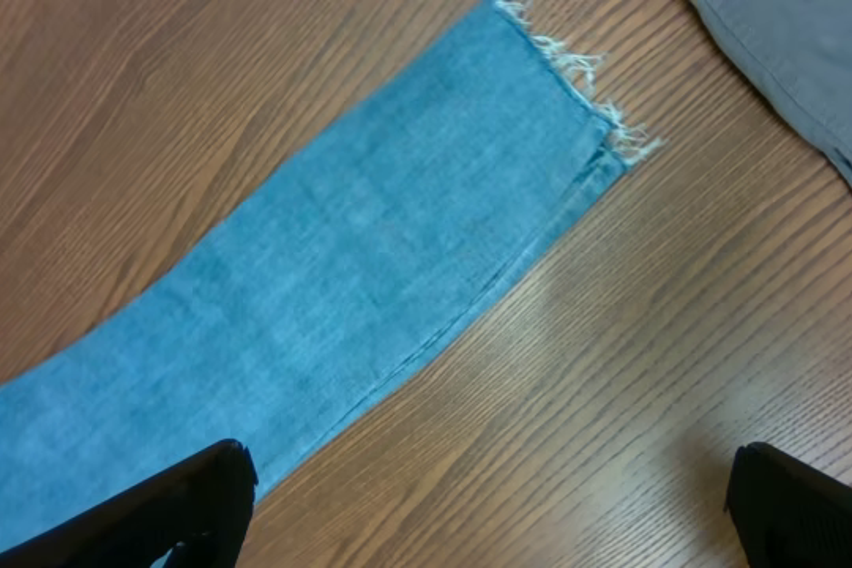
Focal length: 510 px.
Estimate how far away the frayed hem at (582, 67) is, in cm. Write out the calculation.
Actual size ≈ 2.7 cm
Opposite edges: (565, 82), (598, 56)
Apparent size = √((598 - 565)² + (82 - 56)²) = 42 px
Depth = focal length · actual size / apparent size = 510 · 2.7 / 42 = 32.8 cm
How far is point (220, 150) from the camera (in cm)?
38.3
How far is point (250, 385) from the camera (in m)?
0.40
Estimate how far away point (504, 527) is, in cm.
37.9
